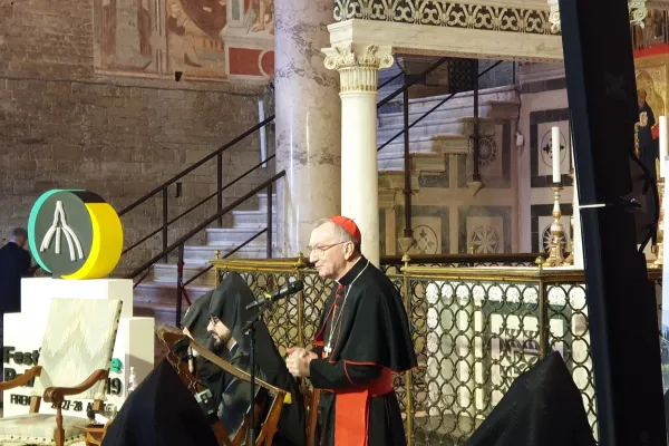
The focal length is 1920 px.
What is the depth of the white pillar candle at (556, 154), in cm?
1166.2
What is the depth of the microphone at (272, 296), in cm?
691.0
